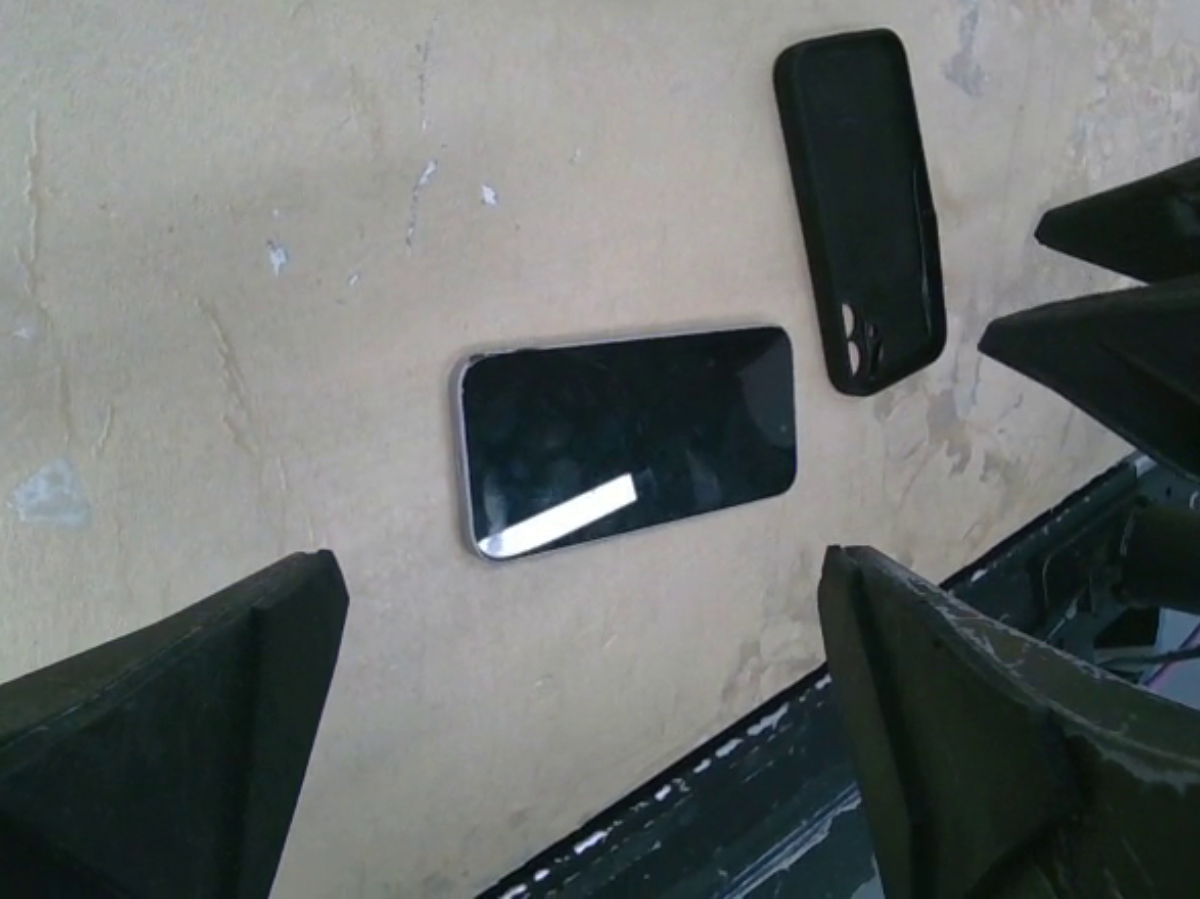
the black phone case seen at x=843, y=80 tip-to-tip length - 15.3 centimetres
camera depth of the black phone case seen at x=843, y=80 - 37.2 centimetres
